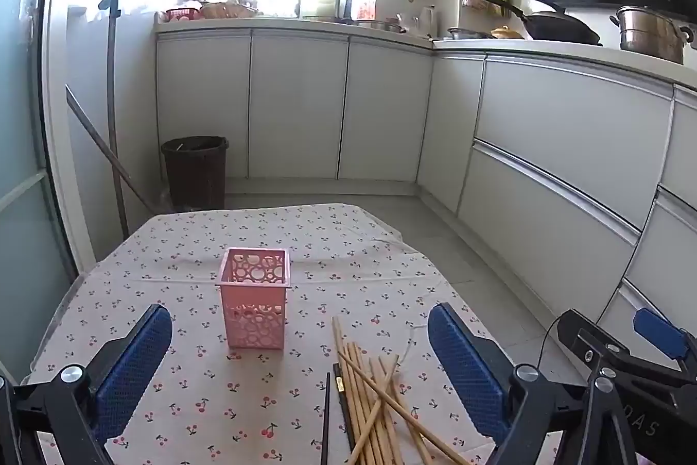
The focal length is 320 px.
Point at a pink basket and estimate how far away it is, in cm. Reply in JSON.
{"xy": [251, 319], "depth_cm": 33.7}
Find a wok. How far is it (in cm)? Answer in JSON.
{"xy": [540, 21], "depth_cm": 71.1}
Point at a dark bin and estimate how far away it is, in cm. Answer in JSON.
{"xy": [194, 161], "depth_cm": 103.6}
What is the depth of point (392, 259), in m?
0.56
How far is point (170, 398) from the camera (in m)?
0.28
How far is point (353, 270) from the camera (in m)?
0.51
